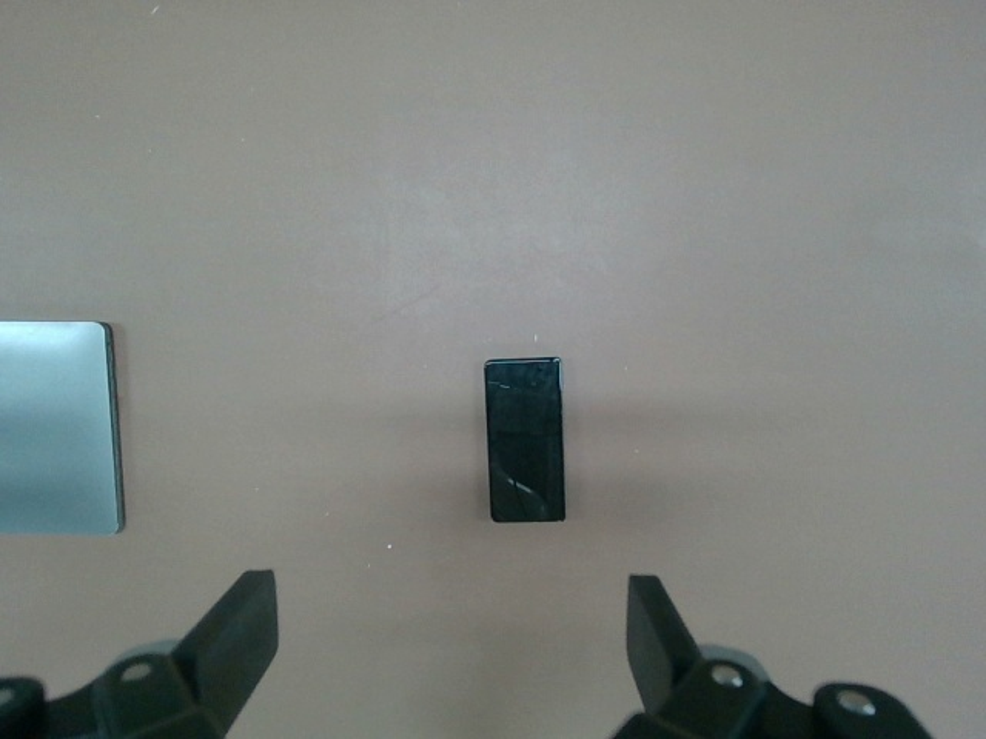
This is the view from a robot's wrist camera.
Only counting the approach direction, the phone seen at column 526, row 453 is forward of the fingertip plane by 0.40 m.
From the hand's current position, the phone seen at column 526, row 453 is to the right.
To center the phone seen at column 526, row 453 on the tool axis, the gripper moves 0.04 m to the right and 0.06 m down.
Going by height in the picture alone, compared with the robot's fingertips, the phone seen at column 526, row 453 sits higher.
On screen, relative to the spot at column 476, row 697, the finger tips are higher.
